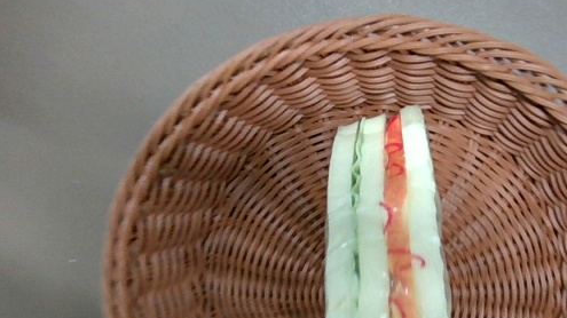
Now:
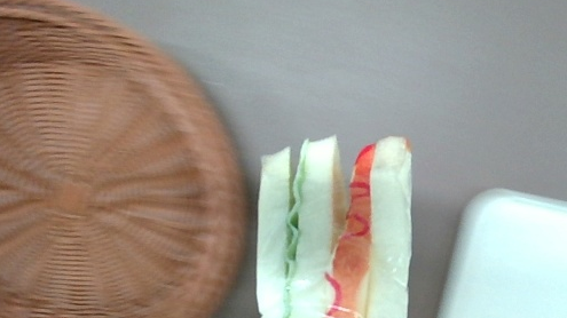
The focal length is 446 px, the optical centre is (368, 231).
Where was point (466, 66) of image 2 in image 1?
out of view
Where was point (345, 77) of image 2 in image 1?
out of view
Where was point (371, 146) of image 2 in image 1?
moved
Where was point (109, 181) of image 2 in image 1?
hidden
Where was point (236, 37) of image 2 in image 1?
out of view
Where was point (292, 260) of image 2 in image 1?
moved
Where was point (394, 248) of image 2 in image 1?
moved
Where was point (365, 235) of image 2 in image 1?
moved
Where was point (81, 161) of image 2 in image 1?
hidden
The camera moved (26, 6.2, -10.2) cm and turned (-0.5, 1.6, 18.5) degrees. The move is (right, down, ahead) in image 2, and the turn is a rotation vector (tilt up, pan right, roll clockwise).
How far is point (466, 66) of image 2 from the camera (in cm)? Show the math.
In image 1: out of view, so can't triangulate
Estimated depth ~ 38.3 cm
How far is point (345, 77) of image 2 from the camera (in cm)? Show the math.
In image 1: out of view, so can't triangulate
Estimated depth ~ 37.8 cm
